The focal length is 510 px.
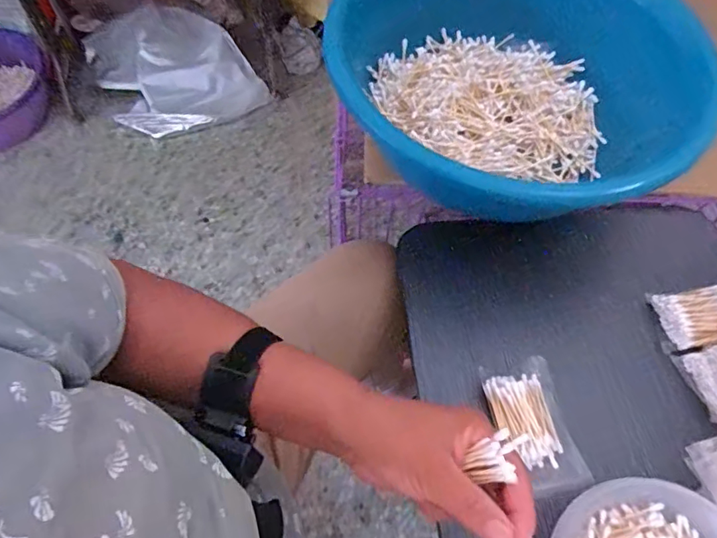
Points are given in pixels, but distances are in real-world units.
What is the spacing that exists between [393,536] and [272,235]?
64.9cm

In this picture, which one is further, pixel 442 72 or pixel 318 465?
pixel 318 465

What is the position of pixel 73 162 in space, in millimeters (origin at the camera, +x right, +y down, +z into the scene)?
(-655, -244, 1170)

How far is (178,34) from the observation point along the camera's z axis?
1254 mm

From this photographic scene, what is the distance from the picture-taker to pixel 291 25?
133.2cm

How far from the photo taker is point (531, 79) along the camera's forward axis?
622 millimetres

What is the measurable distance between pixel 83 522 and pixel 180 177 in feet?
3.472

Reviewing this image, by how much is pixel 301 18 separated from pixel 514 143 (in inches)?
37.16

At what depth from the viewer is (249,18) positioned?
1.255 meters

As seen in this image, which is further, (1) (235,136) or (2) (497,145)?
(1) (235,136)

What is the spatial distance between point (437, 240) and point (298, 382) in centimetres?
28.3

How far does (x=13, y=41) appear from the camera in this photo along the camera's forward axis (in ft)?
3.984

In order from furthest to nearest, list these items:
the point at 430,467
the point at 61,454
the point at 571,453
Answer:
the point at 571,453 → the point at 430,467 → the point at 61,454

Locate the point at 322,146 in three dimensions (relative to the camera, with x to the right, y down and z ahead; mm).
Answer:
(-88, -302, 1251)

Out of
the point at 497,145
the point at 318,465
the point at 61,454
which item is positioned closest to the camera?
the point at 61,454

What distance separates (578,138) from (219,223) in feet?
2.592

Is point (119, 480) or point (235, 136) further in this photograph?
point (235, 136)

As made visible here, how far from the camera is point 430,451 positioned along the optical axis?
0.317 metres

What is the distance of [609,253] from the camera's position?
1.945 ft

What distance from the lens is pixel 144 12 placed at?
1.235 meters

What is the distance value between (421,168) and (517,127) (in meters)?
0.202

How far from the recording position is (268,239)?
1137mm

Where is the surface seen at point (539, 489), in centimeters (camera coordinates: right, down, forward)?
(15.9, 19.4, 45.0)
